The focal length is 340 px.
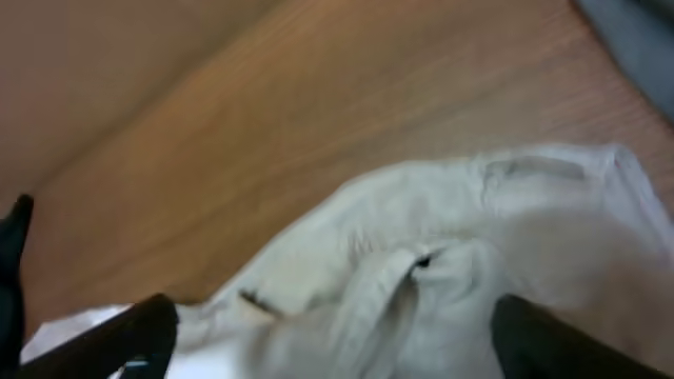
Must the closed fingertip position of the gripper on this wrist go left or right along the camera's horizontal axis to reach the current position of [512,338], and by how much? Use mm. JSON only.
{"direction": "right", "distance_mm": 44}

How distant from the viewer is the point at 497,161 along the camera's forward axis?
0.193 metres

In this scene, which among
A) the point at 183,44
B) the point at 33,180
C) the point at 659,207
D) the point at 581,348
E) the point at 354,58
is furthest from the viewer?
the point at 33,180

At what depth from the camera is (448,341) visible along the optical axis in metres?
0.187

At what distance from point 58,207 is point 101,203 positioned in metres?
0.102

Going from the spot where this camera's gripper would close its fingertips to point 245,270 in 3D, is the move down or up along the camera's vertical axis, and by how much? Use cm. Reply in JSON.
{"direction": "down", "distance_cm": 2.9}

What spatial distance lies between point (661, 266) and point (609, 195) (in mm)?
37

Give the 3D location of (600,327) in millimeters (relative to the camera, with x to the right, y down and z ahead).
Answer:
(124, 65, 157)

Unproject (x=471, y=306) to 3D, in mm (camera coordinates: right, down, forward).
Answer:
(74, 64, 184)

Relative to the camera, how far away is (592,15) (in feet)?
0.568

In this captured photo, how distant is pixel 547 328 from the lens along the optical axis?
7.1 cm

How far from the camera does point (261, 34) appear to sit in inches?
12.25

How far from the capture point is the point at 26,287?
435mm

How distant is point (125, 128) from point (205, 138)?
14.3cm

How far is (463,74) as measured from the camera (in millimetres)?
212

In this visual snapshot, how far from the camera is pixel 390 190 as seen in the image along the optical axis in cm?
22.0

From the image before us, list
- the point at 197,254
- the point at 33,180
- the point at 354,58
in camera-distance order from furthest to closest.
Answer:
the point at 33,180 > the point at 197,254 > the point at 354,58

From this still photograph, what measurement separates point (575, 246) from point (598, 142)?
5.4 cm

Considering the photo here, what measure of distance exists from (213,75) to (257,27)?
6.3 centimetres

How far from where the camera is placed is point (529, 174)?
184 millimetres

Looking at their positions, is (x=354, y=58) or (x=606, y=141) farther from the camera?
(x=354, y=58)

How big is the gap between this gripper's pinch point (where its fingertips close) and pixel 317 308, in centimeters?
13.5

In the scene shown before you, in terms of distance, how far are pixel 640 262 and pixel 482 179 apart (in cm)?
7.9

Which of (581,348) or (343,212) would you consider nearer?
(581,348)

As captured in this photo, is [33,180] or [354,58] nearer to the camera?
[354,58]

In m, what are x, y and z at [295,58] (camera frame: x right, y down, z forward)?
(-0.032, -0.108, 0.285)

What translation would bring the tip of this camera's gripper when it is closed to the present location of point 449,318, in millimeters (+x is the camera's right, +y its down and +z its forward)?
(64, 37, 93)
